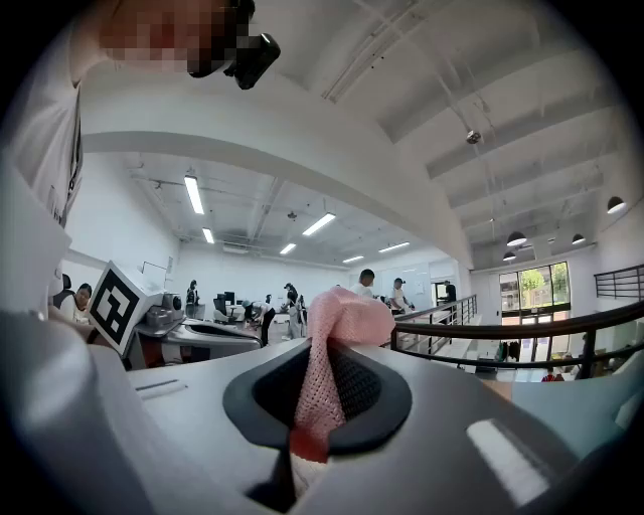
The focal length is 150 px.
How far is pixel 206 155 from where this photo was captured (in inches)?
32.21

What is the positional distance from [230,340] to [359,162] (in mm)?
1789

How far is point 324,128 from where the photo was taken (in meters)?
1.230

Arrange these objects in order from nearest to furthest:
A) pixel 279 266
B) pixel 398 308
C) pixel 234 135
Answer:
pixel 234 135
pixel 398 308
pixel 279 266

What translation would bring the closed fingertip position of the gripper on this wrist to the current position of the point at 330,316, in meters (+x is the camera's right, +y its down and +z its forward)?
(0.014, -0.013, 0.001)

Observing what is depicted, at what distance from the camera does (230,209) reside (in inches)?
150.36

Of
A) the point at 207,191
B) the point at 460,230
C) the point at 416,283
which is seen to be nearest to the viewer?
the point at 207,191

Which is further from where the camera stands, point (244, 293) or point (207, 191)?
point (244, 293)

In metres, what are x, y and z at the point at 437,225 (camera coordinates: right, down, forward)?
(2.288, -0.699, 2.522)

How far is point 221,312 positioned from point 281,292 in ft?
8.071

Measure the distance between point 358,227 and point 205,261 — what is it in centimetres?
597.6

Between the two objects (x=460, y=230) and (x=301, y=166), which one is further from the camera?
(x=460, y=230)

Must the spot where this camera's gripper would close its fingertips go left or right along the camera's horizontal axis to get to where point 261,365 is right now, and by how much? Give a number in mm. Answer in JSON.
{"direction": "left", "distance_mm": 22}

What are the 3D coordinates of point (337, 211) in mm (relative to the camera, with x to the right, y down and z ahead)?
(508, -1501, 4452)

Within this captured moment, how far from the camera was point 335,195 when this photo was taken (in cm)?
139.7

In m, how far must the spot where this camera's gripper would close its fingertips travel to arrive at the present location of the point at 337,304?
0.029

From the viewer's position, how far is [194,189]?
2.001 meters

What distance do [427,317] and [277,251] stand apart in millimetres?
5637

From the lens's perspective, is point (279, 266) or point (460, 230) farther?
point (279, 266)

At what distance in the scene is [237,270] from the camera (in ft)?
18.291

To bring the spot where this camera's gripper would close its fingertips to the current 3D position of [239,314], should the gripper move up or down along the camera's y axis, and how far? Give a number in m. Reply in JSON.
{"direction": "down", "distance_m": 1.831}

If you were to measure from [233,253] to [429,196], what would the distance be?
21.278 feet

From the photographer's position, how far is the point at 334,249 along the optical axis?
22.573ft

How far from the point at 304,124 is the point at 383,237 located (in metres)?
5.697

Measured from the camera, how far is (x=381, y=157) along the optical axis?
170.4 cm

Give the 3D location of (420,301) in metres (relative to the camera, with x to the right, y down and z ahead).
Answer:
(3.704, 1.492, 4.991)

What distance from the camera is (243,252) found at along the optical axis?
573.3 centimetres
